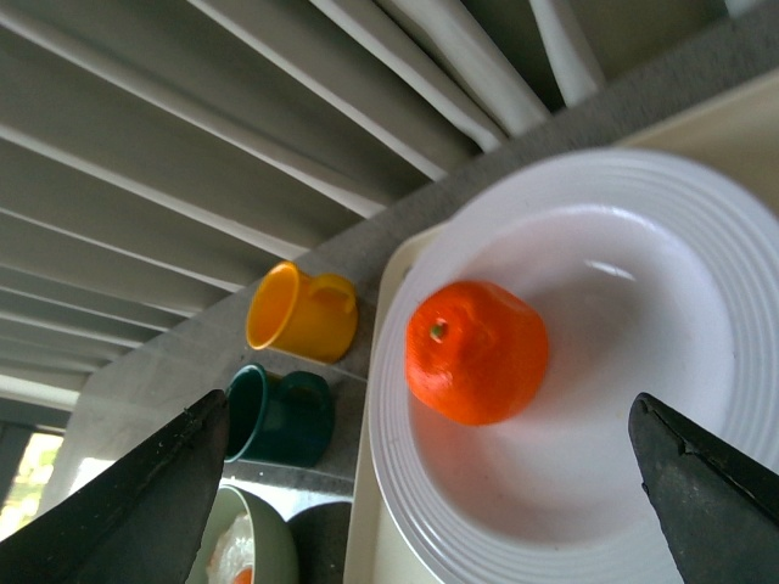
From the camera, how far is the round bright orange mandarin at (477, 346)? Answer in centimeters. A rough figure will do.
approx. 22 centimeters
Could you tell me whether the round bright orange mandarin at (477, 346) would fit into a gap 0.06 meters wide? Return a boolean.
false
